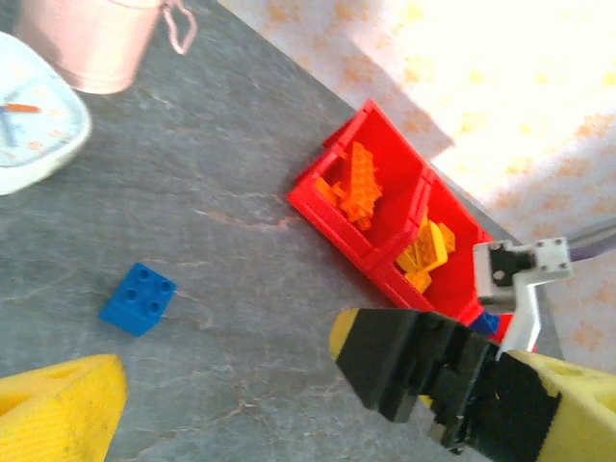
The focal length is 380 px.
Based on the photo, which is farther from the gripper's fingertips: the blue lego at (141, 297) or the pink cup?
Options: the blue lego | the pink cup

the pink cup

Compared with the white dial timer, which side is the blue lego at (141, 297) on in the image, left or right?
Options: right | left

right

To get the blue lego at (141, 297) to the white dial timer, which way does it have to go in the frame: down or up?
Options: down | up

up

